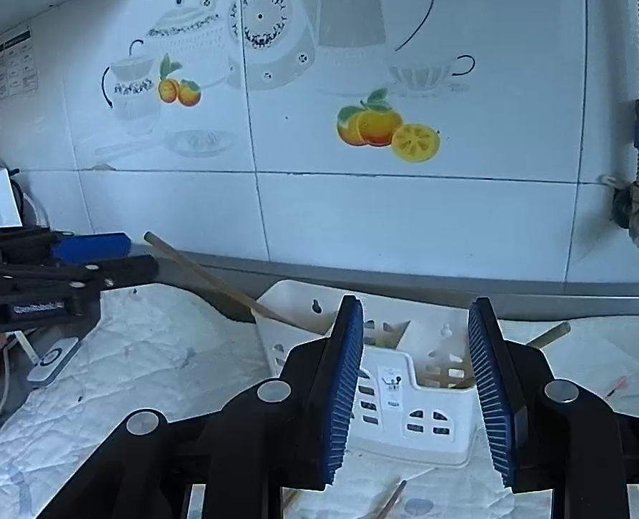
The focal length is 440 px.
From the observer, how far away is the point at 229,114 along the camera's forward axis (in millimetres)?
453

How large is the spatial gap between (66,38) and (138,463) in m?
0.643

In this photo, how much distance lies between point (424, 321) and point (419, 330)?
10 millimetres

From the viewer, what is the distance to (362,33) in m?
0.362

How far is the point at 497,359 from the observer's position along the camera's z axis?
9.5 centimetres

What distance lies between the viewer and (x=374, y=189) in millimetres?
433

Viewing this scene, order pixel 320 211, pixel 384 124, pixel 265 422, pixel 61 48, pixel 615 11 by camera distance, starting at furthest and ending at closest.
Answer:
pixel 61 48 → pixel 320 211 → pixel 384 124 → pixel 615 11 → pixel 265 422

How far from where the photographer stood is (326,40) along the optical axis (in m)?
0.377

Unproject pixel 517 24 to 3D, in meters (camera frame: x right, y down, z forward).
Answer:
(0.163, -0.199, 0.307)

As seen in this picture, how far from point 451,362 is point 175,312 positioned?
37.8 cm

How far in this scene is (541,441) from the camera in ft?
0.236

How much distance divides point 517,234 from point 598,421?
36.3cm

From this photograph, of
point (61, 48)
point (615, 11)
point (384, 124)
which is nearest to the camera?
point (615, 11)

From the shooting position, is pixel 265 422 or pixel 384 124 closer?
pixel 265 422

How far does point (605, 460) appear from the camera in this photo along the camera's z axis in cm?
5.8

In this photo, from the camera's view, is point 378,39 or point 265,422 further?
point 378,39

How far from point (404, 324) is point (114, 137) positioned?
443 mm

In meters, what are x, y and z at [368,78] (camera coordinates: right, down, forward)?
(0.042, -0.166, 0.381)

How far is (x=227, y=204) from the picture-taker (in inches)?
20.08

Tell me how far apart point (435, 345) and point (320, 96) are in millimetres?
256

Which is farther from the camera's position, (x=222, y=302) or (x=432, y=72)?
(x=222, y=302)

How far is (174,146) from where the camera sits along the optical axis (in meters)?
0.502

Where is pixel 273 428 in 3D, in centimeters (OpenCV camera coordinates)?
(-0.9, 3.0, 7.5)
